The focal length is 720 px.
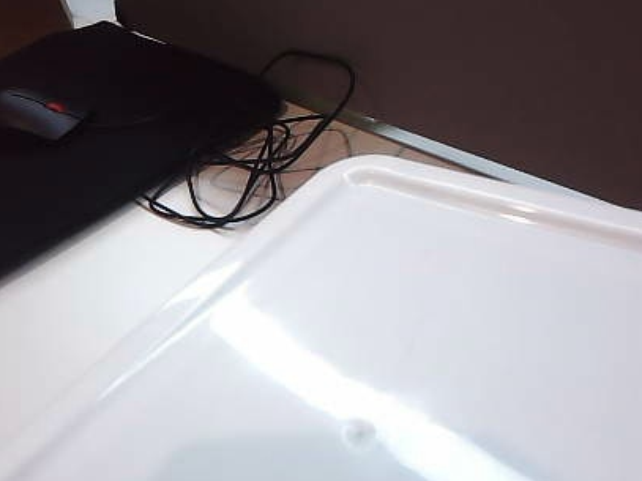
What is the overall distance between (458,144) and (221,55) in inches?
10.64

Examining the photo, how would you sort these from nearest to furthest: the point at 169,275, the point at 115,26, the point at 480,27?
the point at 480,27, the point at 169,275, the point at 115,26

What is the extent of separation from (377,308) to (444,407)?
0.111 ft

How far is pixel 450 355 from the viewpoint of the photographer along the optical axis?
0.508 feet

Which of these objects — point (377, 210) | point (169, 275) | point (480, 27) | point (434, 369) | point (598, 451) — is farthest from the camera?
point (169, 275)

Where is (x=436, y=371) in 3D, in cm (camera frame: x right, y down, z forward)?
(2.4, 2.8, 15.2)

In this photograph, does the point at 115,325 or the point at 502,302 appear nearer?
the point at 502,302

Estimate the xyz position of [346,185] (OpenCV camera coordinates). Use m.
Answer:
(0.007, -0.016, 0.214)

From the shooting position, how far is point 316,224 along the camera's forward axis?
202 mm

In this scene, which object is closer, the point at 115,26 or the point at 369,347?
the point at 369,347

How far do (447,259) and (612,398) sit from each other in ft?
0.18

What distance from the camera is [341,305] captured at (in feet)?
0.57

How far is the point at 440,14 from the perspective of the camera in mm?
417

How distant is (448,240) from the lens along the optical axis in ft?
0.61

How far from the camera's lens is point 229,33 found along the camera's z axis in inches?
24.16

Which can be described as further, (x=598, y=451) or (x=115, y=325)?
(x=115, y=325)

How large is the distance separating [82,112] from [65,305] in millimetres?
215

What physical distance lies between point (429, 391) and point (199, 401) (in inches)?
2.01

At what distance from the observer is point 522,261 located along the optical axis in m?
0.17

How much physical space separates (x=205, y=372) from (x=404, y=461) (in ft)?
0.17

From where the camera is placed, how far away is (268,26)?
22.13 inches

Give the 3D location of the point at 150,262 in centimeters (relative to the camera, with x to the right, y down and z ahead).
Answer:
(-11.5, 1.5, 47.7)

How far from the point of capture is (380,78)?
489 mm
